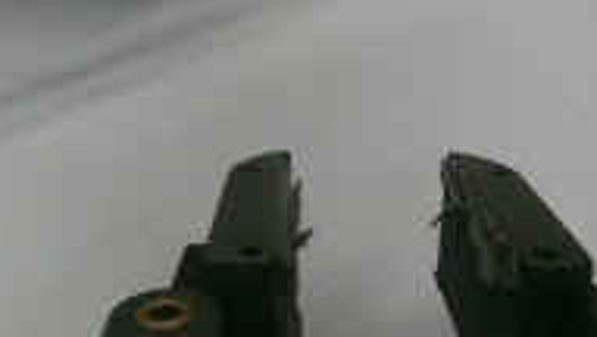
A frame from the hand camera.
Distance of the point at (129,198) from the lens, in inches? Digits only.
5.4

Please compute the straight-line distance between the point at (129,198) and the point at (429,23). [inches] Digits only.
3.2

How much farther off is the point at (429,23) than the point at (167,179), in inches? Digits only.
0.9

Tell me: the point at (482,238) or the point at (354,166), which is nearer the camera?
point at (482,238)

